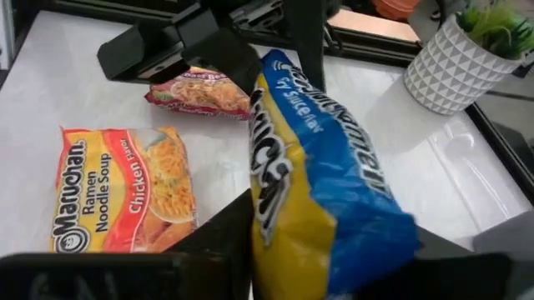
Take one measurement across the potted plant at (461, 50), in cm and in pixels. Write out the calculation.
Real size: about 12.5 cm
Endpoints: (439, 28), (495, 83)
Size in the image = sqrt((495 - 439)^2 + (83 - 28)^2) = 78 px
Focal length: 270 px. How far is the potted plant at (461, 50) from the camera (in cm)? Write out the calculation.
Distance from the camera = focal length * real size / size in the image = 270 * 12.5 / 78 = 43.3 cm
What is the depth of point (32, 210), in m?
0.226
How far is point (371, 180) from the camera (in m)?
0.062
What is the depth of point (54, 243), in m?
0.197
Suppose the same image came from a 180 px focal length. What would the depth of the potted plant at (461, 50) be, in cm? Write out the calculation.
Distance from the camera = focal length * real size / size in the image = 180 * 12.5 / 78 = 28.8 cm
